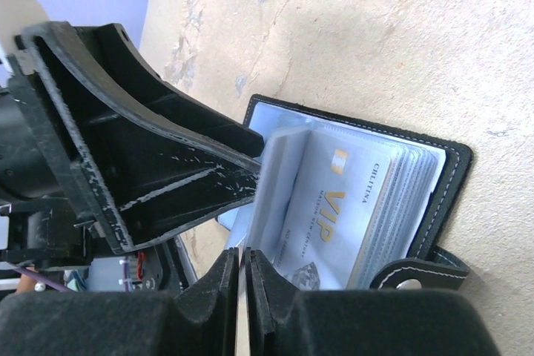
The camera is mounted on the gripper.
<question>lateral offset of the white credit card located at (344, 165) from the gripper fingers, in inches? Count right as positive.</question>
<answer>+1.9</answer>
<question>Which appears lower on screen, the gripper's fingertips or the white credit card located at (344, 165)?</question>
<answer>the gripper's fingertips</answer>
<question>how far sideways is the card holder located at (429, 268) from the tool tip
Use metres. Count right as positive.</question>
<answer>+0.064</answer>
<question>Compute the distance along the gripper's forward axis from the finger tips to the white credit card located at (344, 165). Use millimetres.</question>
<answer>31</answer>
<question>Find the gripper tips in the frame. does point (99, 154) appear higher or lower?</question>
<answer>higher</answer>
